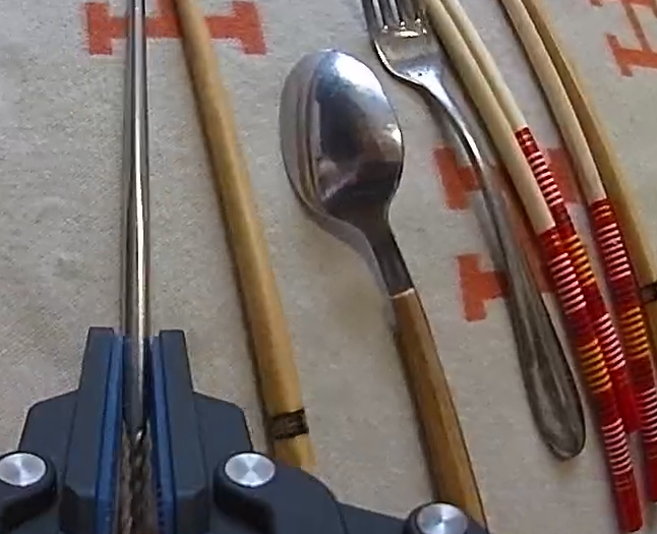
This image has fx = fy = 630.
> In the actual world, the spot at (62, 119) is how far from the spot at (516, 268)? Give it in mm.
119
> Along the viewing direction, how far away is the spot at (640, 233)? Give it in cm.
17.2
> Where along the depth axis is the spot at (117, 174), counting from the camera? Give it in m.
0.134
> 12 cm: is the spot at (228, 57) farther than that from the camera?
yes
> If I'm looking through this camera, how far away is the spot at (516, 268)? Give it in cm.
15.8
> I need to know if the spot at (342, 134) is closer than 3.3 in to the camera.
no
